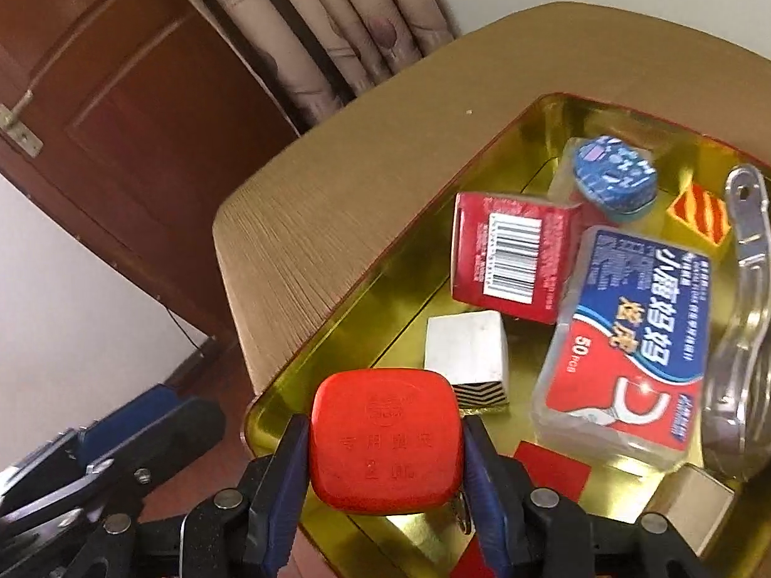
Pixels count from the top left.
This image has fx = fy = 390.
is the red rounded-square tape measure thinner than 0.1 m across
Reply YES or NO.
=> YES
Depth to the red rounded-square tape measure, please.
=> Roughly 0.115 m
